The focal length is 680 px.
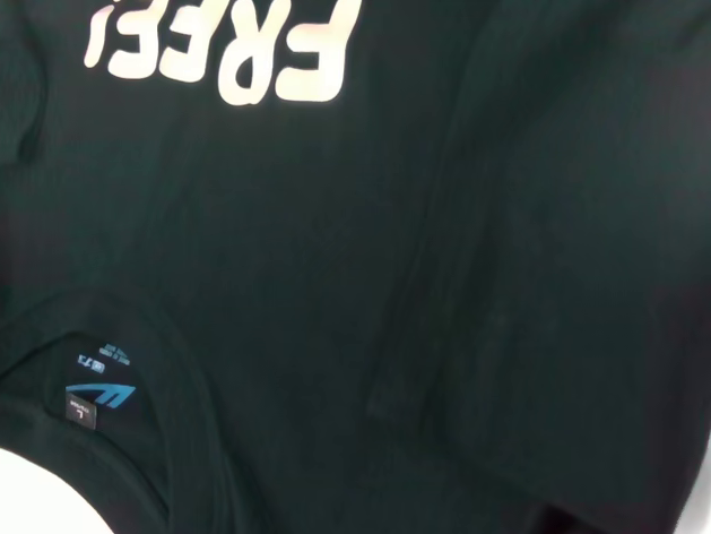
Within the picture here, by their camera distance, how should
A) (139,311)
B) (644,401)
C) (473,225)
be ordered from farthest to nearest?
(139,311) → (473,225) → (644,401)

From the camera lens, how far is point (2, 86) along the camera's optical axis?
402 mm

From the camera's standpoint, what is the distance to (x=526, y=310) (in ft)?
0.702

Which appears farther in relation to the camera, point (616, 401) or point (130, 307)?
point (130, 307)

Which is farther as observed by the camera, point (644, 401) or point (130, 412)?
point (130, 412)

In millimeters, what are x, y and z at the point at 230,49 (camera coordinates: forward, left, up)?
(310, 56, 98)

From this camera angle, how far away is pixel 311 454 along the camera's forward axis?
24.5cm

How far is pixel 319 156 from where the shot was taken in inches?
10.66

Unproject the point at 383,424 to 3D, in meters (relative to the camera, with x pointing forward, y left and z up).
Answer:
(0.232, -0.010, -0.054)

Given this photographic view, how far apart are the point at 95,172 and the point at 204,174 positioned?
74 millimetres

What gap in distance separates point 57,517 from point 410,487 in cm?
17.4

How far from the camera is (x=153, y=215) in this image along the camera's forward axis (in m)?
0.315

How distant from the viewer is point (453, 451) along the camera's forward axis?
0.217 meters

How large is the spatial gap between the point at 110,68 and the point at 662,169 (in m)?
0.274

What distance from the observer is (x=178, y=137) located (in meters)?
0.317

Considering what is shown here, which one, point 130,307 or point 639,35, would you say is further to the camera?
point 130,307

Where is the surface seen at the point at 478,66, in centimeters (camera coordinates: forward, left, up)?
(24.0, -4.3, 7.0)

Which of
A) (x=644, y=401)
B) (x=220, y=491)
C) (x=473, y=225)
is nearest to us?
(x=644, y=401)

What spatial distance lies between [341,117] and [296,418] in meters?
0.117

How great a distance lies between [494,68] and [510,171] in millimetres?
38

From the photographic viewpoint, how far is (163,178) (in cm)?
31.7

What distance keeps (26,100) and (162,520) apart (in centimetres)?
24.9

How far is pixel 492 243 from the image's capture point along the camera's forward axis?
0.735 feet
